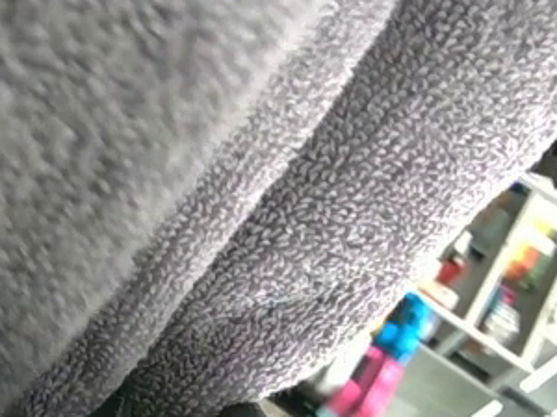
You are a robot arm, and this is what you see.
Point (266,189) is how far from the camera?
118 millimetres
Quick one: point (485,271) or point (361,249), which is farther out from the camera?
Point (485,271)
How far does point (335,288) lie from the point of view of this shot?
124 millimetres
How far into the scene is point (264,171), counting from the camera?
113 millimetres
Quick one: depth of point (444,414)?
4140 millimetres
Where along the depth axis is point (544,10), counting from the camera?
123 millimetres
How far is point (361,249) to point (264,171)?
22 millimetres
